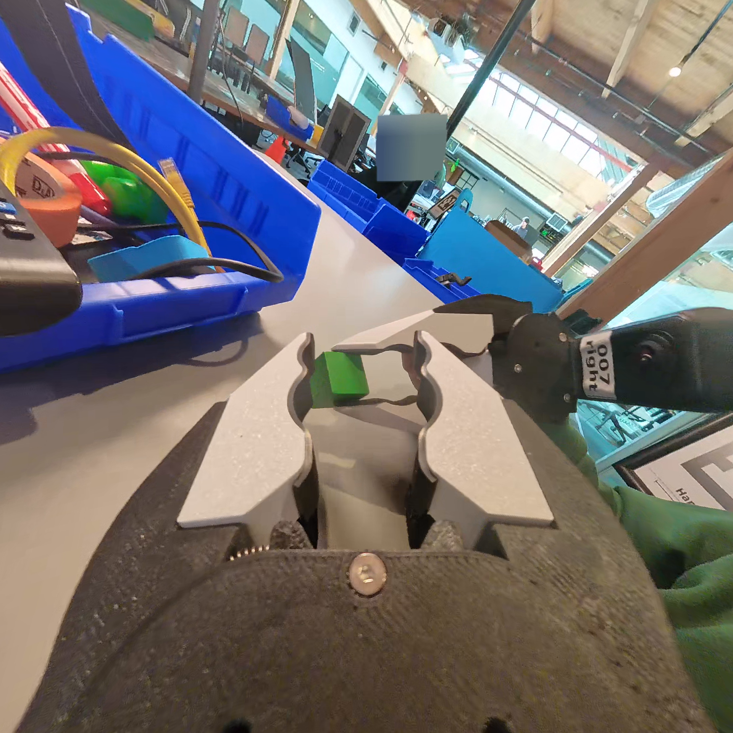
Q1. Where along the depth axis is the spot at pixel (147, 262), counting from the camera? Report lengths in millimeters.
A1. 167 millimeters

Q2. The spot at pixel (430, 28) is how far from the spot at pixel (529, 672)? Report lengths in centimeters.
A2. 688.1 centimeters

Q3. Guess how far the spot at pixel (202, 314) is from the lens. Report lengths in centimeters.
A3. 18.6 centimeters

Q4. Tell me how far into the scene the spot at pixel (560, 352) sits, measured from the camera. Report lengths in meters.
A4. 0.202 meters

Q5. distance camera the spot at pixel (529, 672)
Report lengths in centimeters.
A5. 4.1 centimeters

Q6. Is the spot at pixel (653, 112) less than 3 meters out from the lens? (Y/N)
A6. N

